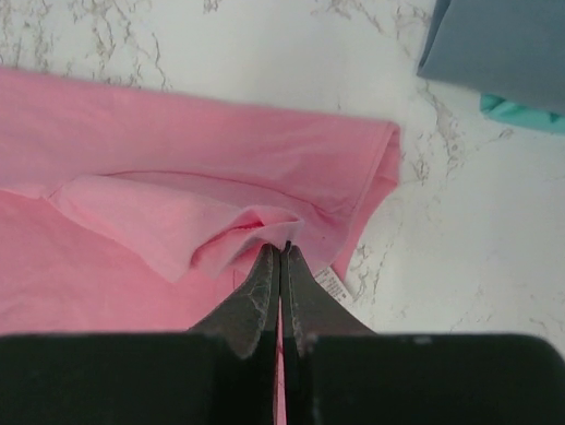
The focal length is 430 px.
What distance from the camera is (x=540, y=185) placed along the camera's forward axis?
0.327 meters

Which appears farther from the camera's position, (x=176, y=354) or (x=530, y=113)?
(x=530, y=113)

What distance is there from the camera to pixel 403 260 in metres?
0.325

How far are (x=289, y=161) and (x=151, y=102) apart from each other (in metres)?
0.121

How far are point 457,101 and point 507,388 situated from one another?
34.2 centimetres

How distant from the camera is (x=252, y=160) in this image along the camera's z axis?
0.345 m

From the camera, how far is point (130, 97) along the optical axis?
341 mm

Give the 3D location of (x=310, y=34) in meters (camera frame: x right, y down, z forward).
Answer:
(0.023, -0.145, 0.342)

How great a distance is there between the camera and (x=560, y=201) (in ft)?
1.067

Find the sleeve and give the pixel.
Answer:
(235, 228)

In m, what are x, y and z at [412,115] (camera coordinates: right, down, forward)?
(0.103, -0.077, 0.334)

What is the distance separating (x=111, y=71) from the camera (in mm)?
344

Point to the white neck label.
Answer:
[331, 283]

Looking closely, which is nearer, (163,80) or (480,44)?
(480,44)

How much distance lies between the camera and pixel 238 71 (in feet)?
1.119

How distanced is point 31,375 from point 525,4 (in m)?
0.347

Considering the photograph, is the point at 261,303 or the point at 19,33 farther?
the point at 19,33

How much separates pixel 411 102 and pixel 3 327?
1.183ft

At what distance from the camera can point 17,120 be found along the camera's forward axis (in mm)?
343
